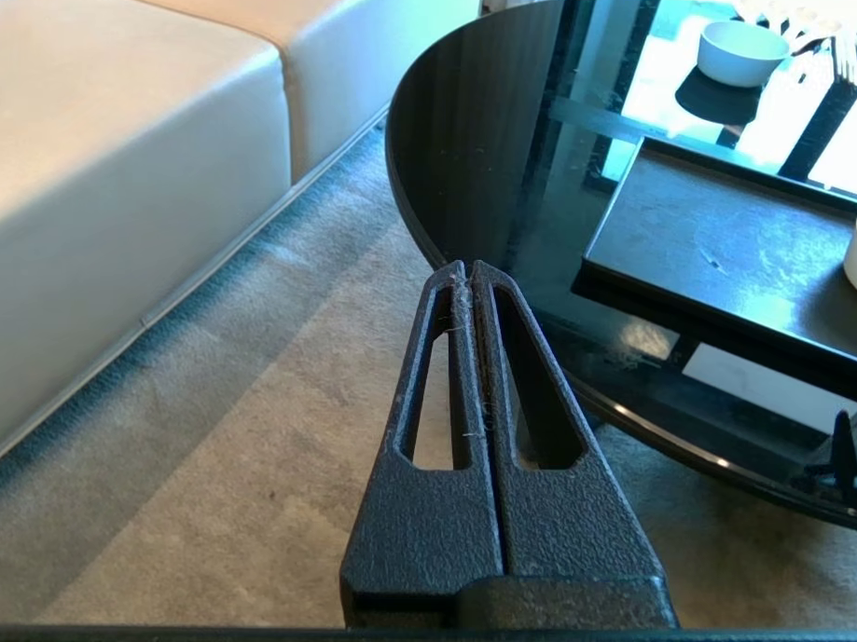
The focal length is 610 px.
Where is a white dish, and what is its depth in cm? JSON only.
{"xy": [740, 48], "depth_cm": 87.9}
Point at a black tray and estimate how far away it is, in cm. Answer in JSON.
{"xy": [720, 239], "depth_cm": 59.1}
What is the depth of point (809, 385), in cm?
48.1
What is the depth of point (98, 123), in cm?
71.1
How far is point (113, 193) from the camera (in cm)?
72.6
